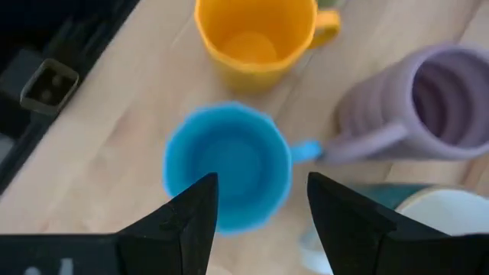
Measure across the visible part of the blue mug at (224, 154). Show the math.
Actual span ≈ 8.7 cm
Edges: (181, 123), (285, 200)
Span in the image = √((285 − 181)² + (200 − 123)²) = 129 px
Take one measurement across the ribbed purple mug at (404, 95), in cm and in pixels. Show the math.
Actual span ≈ 8.1 cm
Edges: (403, 58), (406, 159)
Span in the image = √((406 − 403)² + (159 − 58)²) = 101 px
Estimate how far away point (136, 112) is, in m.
0.265
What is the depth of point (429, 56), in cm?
17.5
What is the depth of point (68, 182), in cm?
25.6
